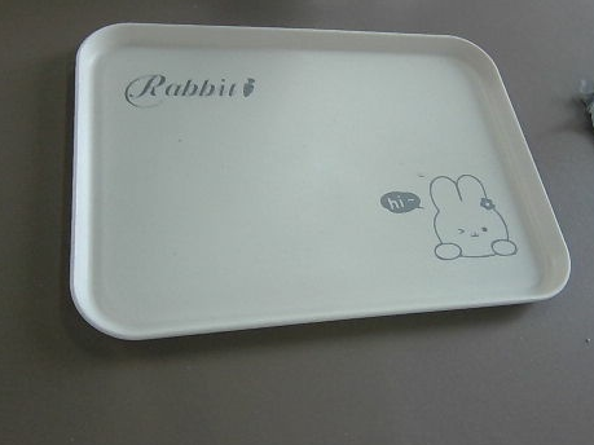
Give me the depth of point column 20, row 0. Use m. 0.406 m
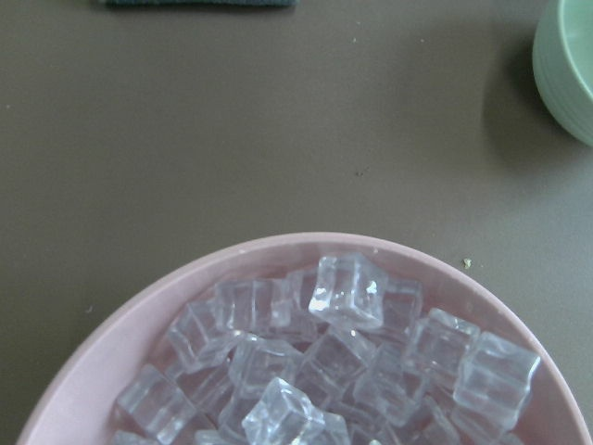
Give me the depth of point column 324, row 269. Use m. 0.167 m
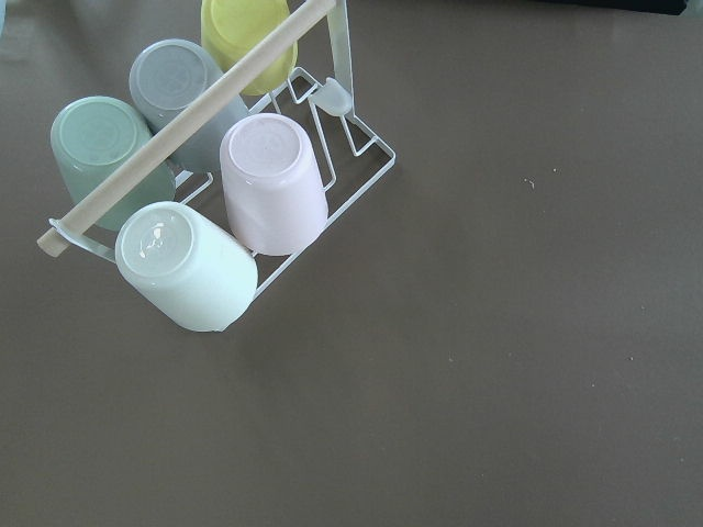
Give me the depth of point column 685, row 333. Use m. 0.443 m
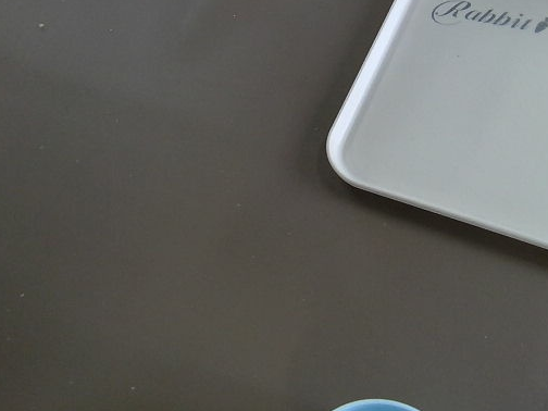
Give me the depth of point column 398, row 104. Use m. 0.361 m
